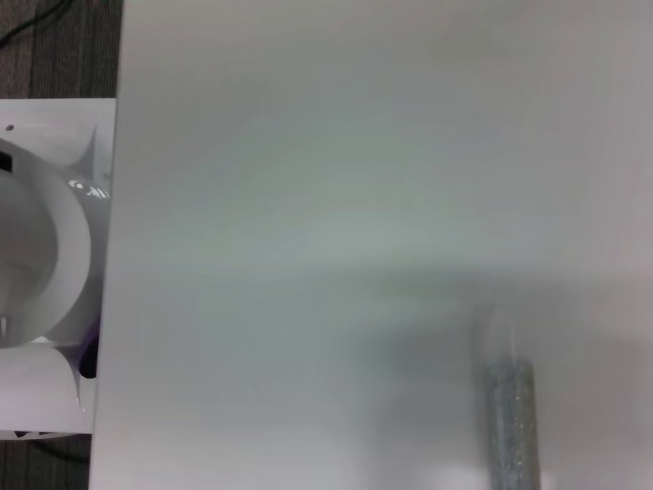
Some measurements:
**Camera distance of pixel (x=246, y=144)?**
The depth of pixel (x=246, y=144) is 20.7 cm.

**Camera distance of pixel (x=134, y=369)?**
The depth of pixel (x=134, y=369) is 20.1 cm.

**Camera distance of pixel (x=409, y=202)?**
The depth of pixel (x=409, y=202) is 20.1 cm.

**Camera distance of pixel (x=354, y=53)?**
The depth of pixel (x=354, y=53) is 20.8 cm.

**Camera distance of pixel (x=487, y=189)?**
The depth of pixel (x=487, y=189) is 19.9 cm.

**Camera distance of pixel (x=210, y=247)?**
The depth of pixel (x=210, y=247) is 20.4 cm.

